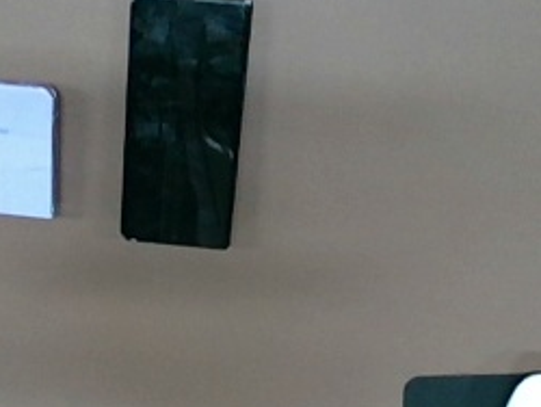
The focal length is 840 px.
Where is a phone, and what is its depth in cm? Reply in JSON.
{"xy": [189, 40], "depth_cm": 49.9}
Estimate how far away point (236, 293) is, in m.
0.570
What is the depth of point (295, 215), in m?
0.546
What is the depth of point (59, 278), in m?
0.572
